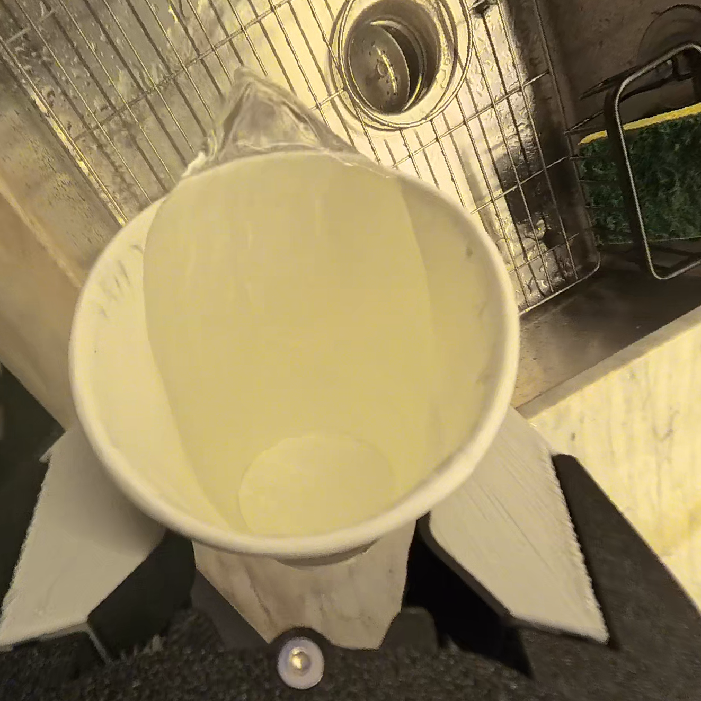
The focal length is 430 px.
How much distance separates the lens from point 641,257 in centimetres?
36.7

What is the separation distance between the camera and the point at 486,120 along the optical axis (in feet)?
1.484

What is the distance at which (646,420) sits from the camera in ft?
1.229

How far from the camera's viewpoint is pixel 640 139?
1.156ft

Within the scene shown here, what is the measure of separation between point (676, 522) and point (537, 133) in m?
0.386

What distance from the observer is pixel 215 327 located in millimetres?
117

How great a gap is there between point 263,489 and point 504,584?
0.276 feet

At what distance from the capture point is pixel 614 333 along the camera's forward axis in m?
0.402

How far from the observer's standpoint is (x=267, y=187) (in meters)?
0.112

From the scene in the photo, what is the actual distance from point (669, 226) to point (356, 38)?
305mm

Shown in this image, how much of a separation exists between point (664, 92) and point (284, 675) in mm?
446

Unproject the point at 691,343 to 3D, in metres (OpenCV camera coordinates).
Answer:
(0.257, -0.002, 0.361)

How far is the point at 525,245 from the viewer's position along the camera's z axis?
49.6cm

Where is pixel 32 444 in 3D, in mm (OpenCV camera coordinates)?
(-321, 96, 386)

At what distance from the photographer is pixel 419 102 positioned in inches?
17.21

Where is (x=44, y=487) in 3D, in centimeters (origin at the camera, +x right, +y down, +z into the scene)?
(-5.8, 2.6, 7.2)

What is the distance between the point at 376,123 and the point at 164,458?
42.5 centimetres
